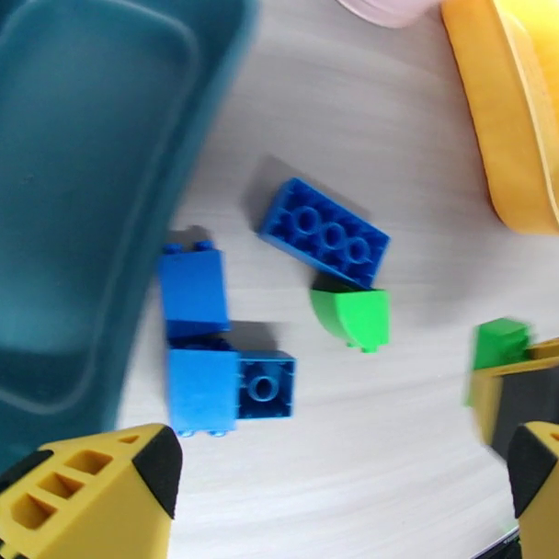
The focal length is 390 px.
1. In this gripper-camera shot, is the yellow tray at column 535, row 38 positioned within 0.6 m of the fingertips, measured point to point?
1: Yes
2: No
1
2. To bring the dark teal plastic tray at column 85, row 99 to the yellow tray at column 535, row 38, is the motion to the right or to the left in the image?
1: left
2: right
2
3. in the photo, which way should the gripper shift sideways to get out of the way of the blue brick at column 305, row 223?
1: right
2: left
1
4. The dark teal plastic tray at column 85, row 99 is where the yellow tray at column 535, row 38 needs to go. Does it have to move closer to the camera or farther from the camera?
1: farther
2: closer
2
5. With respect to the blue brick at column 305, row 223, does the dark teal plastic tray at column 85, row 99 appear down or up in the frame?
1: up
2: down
1
